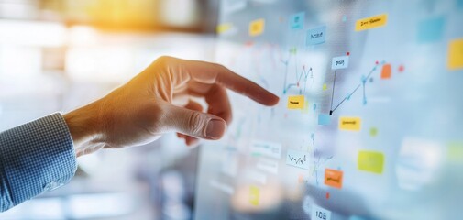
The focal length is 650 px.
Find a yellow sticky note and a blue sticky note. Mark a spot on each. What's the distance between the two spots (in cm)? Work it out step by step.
Yellow sticky note: pixel (371, 22), depth ≈ 87.8 cm
Blue sticky note: pixel (431, 29), depth ≈ 80.6 cm
Gap in the image plane ≈ 6.1 cm
Depth gap = 87.8 - 80.6 = 7.2 cm
Distance = √(gap in the image plane² + depth gap²) = √(6.1² + 7.2²) = 9.4 cm
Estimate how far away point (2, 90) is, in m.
1.218
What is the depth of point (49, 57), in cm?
124.9
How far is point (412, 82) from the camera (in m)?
0.825
